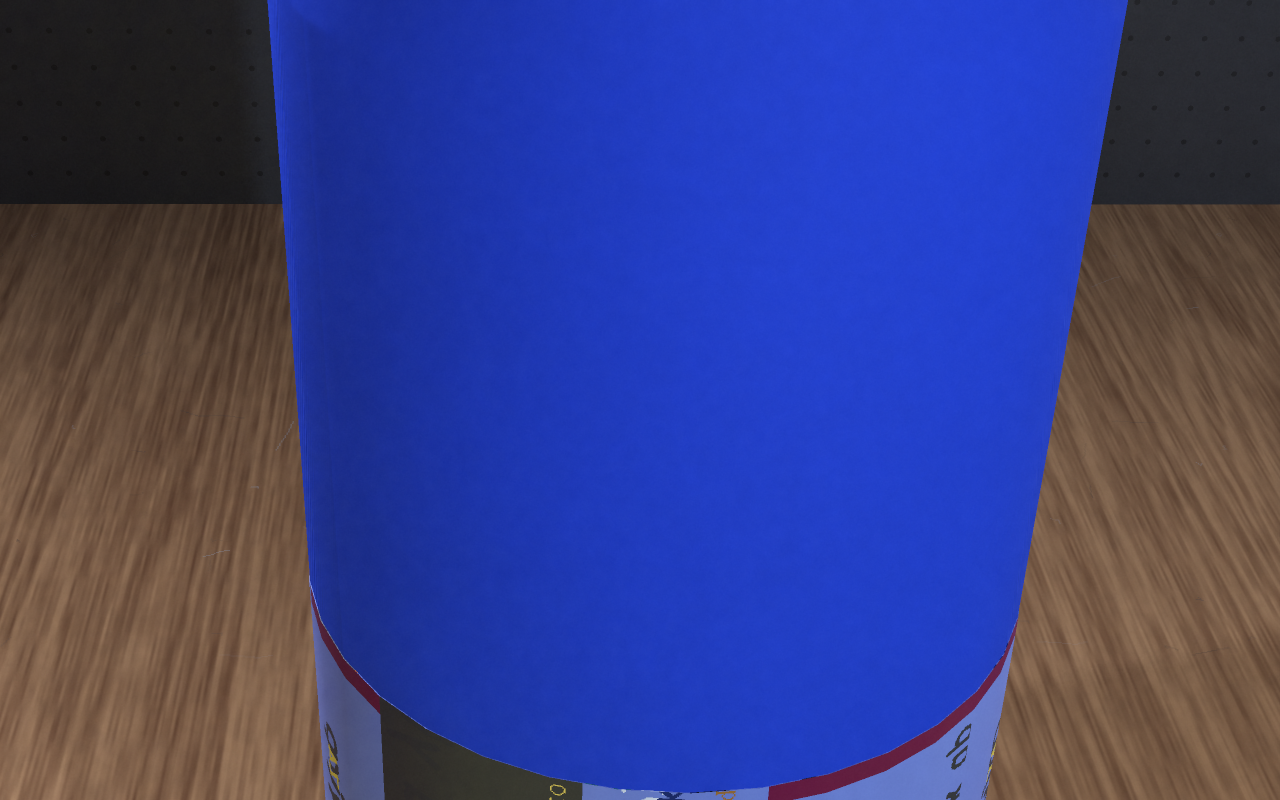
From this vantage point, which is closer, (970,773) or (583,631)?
(583,631)

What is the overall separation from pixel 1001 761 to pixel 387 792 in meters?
0.241

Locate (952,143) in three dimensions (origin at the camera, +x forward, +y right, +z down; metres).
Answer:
(0.171, 0.028, -0.023)

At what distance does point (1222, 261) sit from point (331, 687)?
1.556 feet

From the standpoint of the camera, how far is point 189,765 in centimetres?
42.6

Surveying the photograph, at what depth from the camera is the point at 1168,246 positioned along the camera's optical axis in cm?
64.6

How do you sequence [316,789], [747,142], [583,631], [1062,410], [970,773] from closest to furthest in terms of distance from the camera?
[747,142], [583,631], [970,773], [316,789], [1062,410]

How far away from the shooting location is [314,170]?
188 millimetres

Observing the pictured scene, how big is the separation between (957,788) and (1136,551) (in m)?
0.290

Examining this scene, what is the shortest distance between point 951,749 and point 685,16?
9.8cm

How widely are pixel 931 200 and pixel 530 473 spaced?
0.151ft

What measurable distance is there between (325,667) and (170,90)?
1.415 ft

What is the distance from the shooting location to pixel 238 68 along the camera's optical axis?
0.623 m

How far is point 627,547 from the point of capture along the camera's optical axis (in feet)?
0.618

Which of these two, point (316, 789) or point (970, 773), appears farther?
point (316, 789)

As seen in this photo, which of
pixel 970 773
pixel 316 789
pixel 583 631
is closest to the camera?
pixel 583 631

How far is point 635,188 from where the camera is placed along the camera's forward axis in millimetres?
168

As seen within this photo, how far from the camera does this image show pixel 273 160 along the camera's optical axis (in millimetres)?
641

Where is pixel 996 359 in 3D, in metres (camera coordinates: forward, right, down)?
(0.191, 0.035, -0.004)

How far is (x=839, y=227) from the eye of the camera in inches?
6.74

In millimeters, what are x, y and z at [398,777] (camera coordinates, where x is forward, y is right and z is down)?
(221, -27, 43)

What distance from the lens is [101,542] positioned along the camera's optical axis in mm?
491
